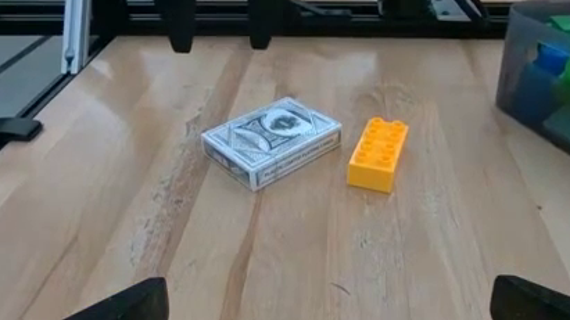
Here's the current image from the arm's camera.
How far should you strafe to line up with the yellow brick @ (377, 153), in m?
Roughly 0.055 meters right.
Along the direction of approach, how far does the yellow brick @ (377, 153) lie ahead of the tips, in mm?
223 millimeters along the approach axis.
